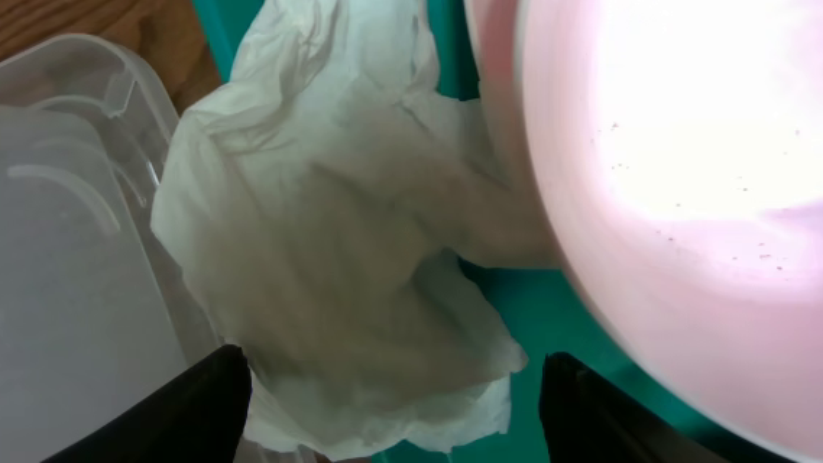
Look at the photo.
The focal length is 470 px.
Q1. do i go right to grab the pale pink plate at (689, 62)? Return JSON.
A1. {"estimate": true}

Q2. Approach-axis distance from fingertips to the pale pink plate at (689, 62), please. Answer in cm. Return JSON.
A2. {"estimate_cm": 3}

